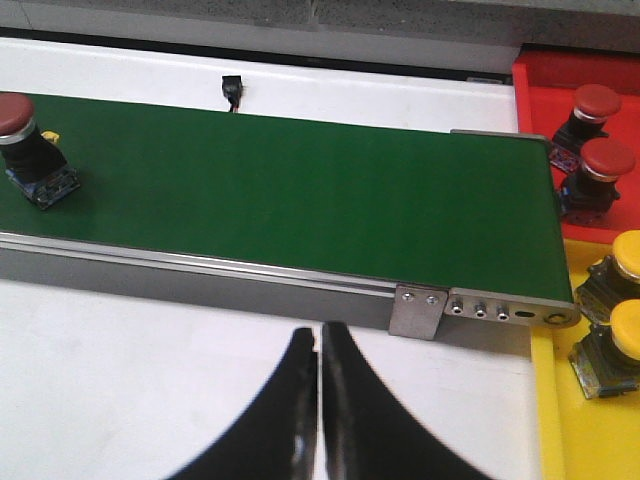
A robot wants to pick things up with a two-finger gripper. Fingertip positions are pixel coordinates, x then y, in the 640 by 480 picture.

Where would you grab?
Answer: [[214, 94], [252, 92]]

